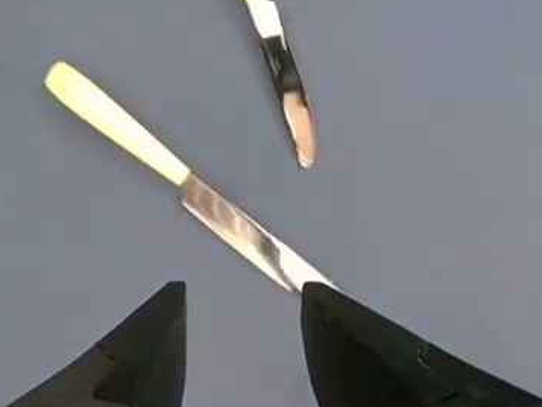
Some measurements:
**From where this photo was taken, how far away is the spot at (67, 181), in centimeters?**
26.4 cm

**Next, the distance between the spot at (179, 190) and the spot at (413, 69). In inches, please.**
5.3 in

